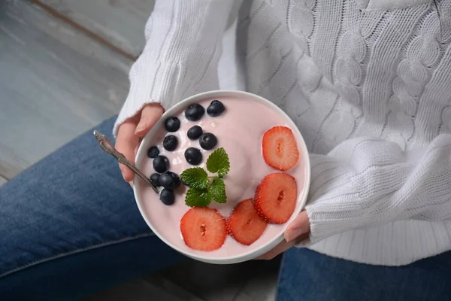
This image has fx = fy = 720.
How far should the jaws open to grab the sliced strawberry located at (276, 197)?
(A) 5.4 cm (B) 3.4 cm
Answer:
B
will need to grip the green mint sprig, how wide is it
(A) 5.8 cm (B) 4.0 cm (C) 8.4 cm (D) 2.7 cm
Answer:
B
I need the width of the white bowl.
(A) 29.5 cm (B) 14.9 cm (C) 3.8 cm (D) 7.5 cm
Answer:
B
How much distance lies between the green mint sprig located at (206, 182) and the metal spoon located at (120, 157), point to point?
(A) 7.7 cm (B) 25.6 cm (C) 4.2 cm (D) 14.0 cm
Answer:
A
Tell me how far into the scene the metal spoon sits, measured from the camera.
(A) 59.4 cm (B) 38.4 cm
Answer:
A
